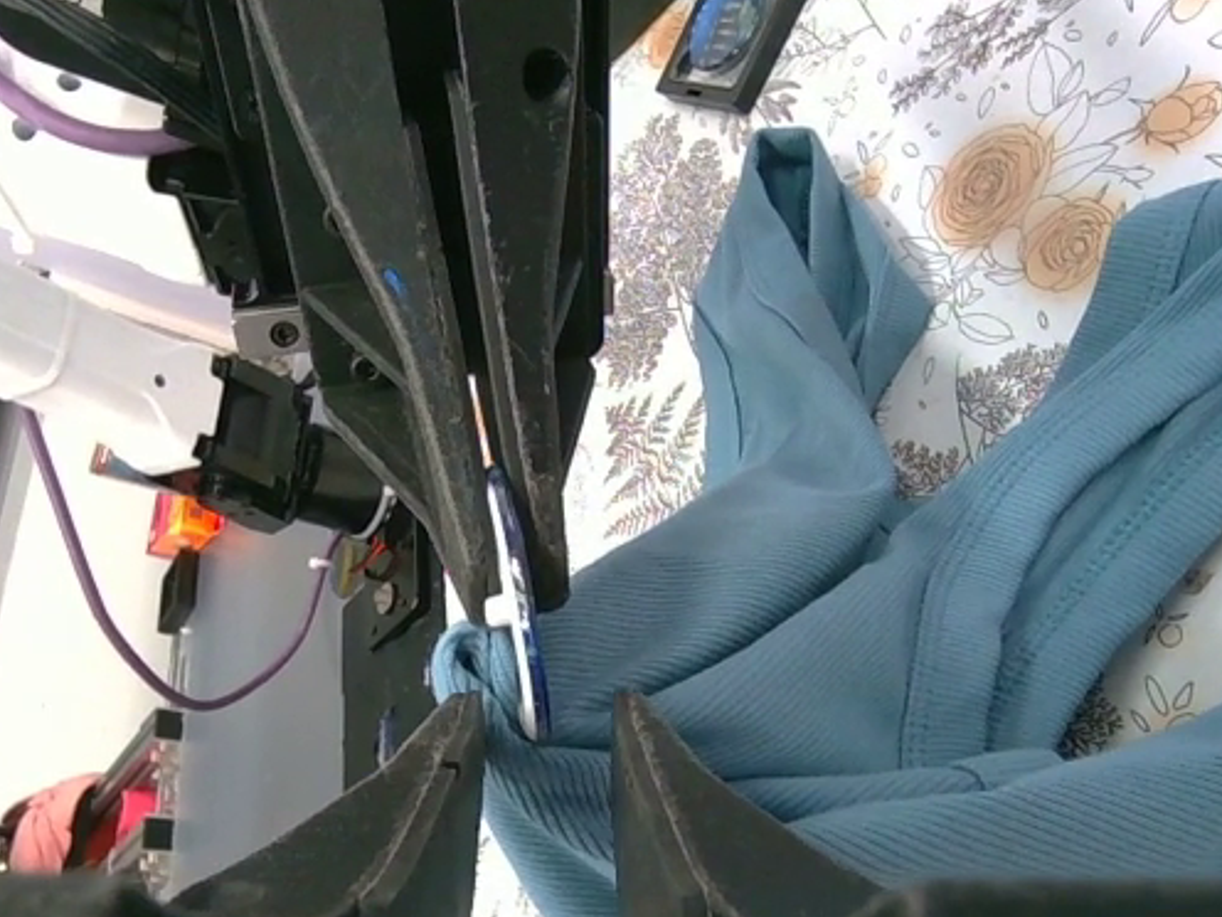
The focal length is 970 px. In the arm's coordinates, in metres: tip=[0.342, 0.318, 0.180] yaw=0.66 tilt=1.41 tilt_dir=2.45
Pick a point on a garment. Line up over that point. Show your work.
Garment: pixel (875, 661)
Spot straight below the gripper: (546, 709)
Error right in the image ≈ -0.002 m
Error up in the image ≈ 0.028 m
Image right, in the arm's axes = (cos(yaw), sin(yaw)) = (cos(0.66), sin(0.66)) = (0.790, 0.613)
Image up, in the arm's axes = (-sin(yaw), cos(yaw)) = (-0.613, 0.790)
Move = error right * image right + error up * image up = -0.002 * (0.790, 0.613) + 0.028 * (-0.613, 0.790) = (-0.019, 0.021) m
New position = tip + move = (0.342, 0.318) + (-0.019, 0.021) = (0.323, 0.339) m
Distance to move = sqrt((-0.019)^2 + 0.021^2) = 0.028 m
Lined up before the move (within 0.02 m)? 0.028 >= 0.02, so no
